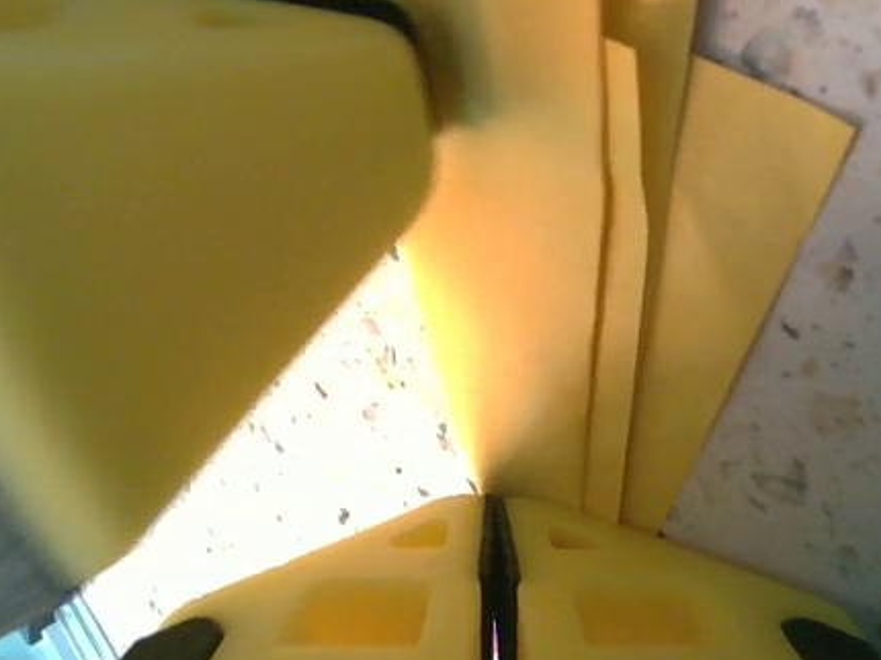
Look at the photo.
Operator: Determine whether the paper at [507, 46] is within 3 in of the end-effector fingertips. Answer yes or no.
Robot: yes
